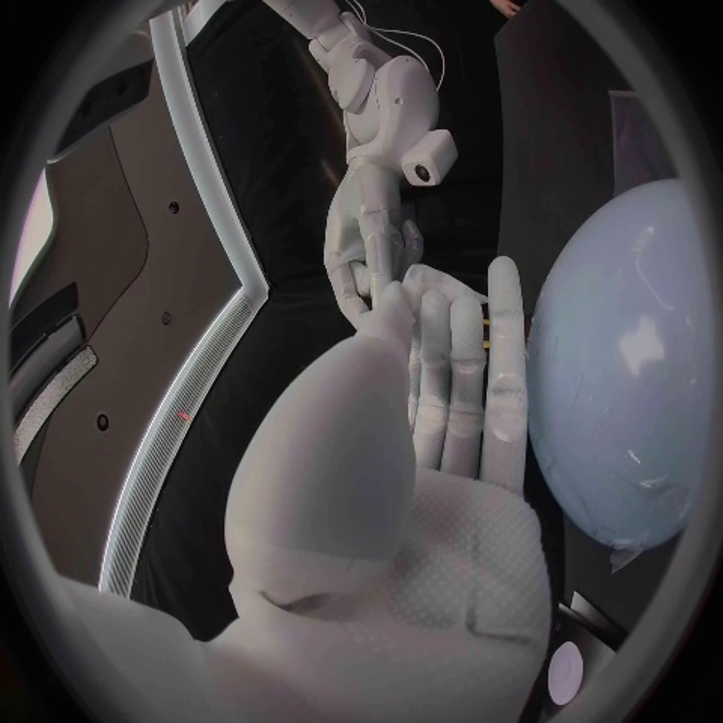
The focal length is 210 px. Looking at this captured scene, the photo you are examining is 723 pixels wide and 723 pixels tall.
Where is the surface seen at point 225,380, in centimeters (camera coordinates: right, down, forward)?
(-90.7, 8.9, 115.7)

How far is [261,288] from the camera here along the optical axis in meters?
1.522

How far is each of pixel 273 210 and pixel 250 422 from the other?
110.0cm

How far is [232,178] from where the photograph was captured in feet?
3.456

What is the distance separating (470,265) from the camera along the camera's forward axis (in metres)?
1.019

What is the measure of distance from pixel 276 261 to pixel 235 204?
0.490 metres

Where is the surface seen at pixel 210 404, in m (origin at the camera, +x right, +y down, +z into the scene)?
(-0.979, 0.210, 1.077)

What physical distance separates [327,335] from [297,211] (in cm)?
69.4

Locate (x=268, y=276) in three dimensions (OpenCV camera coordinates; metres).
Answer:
(-0.803, -0.590, 1.564)

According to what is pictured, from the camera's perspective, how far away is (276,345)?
1191 mm

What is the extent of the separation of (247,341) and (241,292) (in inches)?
12.58

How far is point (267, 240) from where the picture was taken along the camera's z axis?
133.4 cm

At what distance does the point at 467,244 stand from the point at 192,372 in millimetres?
1806

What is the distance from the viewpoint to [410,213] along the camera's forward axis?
39.66 inches

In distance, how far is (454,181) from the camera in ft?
2.709

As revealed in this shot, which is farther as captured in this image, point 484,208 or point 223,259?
point 223,259

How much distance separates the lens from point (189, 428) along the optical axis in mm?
1005

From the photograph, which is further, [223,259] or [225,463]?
[223,259]

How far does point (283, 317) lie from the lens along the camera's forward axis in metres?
1.335

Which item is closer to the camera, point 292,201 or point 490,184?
point 490,184

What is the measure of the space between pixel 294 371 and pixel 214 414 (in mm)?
572
